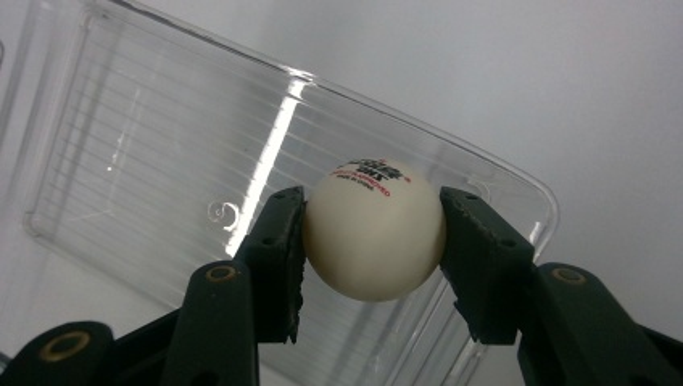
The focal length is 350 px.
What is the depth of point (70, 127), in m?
0.218
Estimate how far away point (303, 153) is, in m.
0.192
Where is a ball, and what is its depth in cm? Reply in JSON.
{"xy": [374, 232], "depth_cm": 7.2}
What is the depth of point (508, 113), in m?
0.172
